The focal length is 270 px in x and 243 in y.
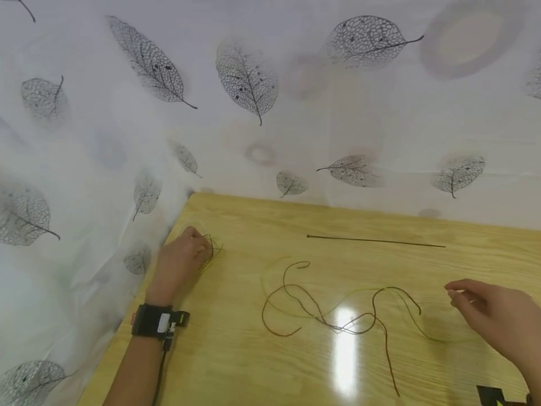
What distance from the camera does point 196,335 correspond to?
20.60 inches

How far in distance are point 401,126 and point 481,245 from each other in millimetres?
364

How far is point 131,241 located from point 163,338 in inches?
8.38

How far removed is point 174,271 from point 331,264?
0.325 meters

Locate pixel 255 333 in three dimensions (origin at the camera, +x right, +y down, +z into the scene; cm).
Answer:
(-2.8, 27.8, 51.4)

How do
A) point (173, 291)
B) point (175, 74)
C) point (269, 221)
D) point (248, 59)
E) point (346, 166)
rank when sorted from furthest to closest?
point (269, 221) > point (346, 166) > point (173, 291) > point (175, 74) > point (248, 59)

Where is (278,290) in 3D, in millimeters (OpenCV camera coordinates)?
(17, 202, 560)

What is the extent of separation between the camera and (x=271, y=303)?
0.545 m

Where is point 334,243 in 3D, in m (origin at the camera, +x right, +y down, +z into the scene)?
(0.146, 0.103, 0.616)

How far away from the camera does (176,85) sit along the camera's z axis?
0.452 metres

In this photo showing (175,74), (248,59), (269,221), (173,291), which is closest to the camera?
(248,59)

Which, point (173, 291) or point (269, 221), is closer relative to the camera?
point (173, 291)

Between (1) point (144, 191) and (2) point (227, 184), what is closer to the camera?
(1) point (144, 191)

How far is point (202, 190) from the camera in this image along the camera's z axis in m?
0.762

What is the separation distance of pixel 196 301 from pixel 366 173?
1.527ft

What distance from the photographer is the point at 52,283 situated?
0.386 metres

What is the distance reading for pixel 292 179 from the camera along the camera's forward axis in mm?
622

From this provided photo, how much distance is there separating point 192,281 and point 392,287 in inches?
16.14

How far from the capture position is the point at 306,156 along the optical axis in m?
0.544

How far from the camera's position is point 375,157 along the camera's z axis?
50.9cm

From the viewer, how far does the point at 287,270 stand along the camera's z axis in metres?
0.586

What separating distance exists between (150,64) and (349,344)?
63.2 centimetres

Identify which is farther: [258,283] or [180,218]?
[180,218]
